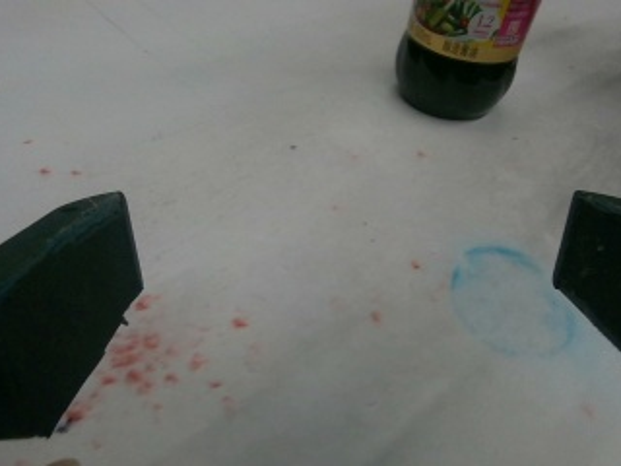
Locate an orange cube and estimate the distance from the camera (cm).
Not in frame
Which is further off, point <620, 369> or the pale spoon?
Not visible
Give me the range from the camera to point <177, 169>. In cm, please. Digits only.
18.6
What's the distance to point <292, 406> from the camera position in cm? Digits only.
12.0
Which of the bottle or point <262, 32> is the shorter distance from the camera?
bottle
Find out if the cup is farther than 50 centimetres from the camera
No cup visible
